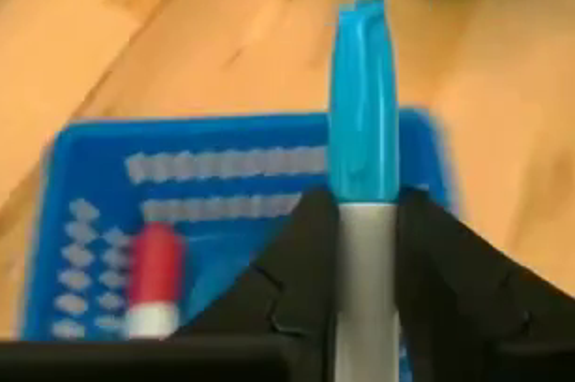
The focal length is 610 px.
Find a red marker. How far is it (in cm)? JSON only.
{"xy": [152, 278], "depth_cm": 19.2}
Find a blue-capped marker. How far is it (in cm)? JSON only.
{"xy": [362, 128], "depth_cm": 10.0}
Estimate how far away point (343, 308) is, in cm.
9.6
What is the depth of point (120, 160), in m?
0.182
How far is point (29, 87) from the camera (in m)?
0.250
